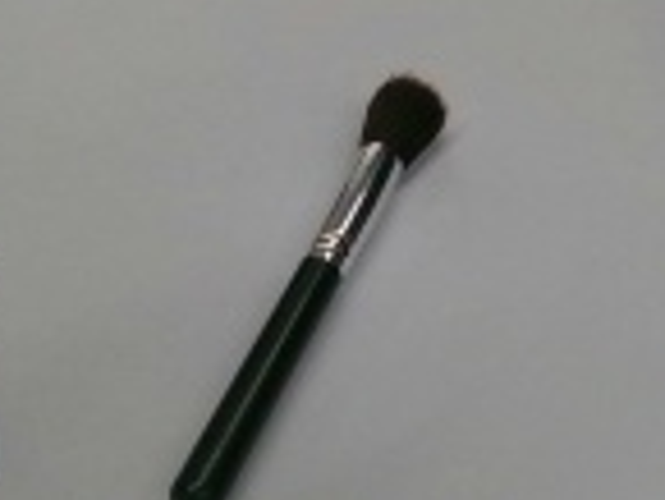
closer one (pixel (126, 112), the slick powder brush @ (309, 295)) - the slick powder brush @ (309, 295)
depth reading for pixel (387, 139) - 28.7 cm
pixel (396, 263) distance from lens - 27.1 cm
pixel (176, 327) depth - 25.3 cm
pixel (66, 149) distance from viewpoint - 29.7 cm
